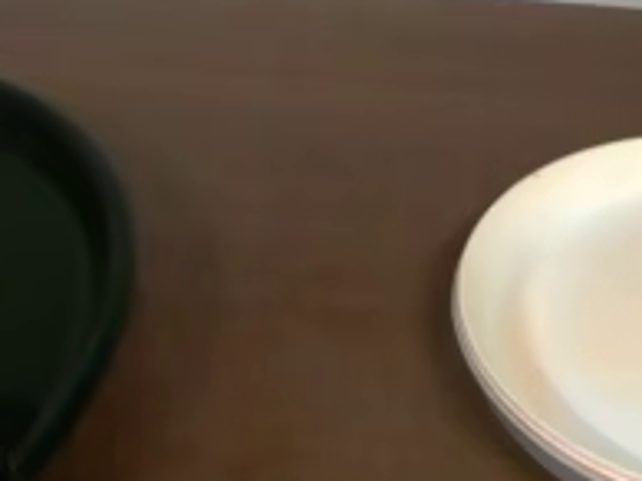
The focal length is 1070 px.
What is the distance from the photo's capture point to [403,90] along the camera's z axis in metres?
0.515

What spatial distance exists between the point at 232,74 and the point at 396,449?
0.255 metres

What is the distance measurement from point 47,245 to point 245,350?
9.4cm

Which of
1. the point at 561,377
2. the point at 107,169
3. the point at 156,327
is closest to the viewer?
the point at 561,377

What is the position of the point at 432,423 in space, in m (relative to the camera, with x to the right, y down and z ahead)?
(0.036, 0.056, 0.338)

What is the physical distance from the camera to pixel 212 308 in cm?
38.8

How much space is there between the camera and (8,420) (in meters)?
0.346

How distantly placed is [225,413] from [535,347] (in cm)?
10.0

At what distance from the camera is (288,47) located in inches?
21.85

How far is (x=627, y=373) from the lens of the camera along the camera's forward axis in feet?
1.131

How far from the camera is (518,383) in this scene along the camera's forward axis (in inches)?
13.23

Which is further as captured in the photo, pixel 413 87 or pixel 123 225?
pixel 413 87

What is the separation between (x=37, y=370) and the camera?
363 mm

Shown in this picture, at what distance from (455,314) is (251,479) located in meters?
0.080

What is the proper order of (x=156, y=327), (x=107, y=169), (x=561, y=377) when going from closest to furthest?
(x=561, y=377)
(x=156, y=327)
(x=107, y=169)

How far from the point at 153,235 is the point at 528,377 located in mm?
159

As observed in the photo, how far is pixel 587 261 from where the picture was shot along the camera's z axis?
387 mm

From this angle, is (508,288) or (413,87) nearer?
(508,288)

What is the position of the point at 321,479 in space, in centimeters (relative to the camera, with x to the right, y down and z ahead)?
(0.2, 6.8, 32.4)

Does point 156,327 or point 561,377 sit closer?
point 561,377

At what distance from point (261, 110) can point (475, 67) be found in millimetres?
112

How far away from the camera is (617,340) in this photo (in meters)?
0.358

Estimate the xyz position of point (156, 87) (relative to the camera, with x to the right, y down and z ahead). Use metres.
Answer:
(-0.075, -0.073, 0.523)
